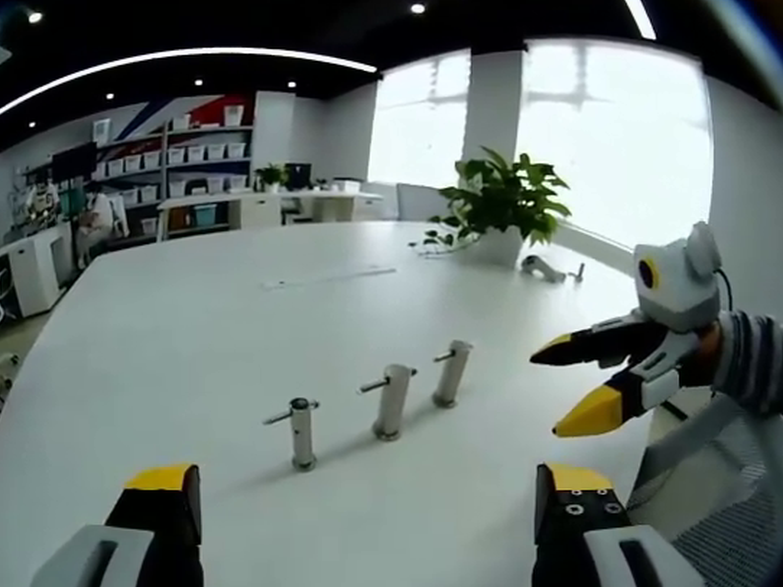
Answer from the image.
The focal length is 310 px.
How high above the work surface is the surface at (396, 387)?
5.6cm.
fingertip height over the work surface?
8.7cm.
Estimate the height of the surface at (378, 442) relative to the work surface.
0.0cm.
